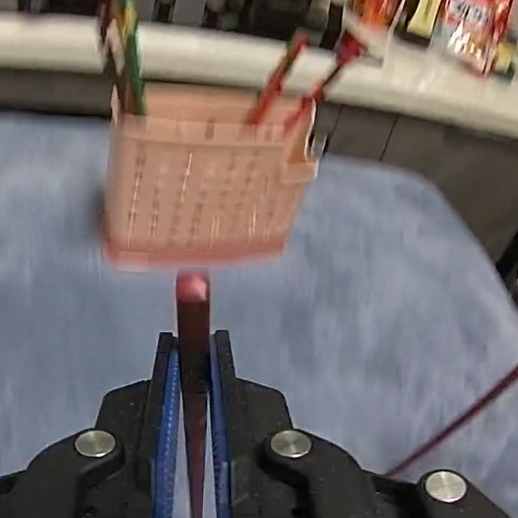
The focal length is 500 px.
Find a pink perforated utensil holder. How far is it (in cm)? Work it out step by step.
Position in the image: (198, 184)
Endpoints: (107, 173), (308, 186)
Apparent size = √((308 - 107)² + (186 - 173)²) = 201 px
Actual size ≈ 18.3 cm
Distance = focal length · actual size / apparent size = 500 · 18.3 / 201 = 45.5 cm
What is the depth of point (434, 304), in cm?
49.4
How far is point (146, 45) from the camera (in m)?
0.75
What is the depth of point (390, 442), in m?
0.36
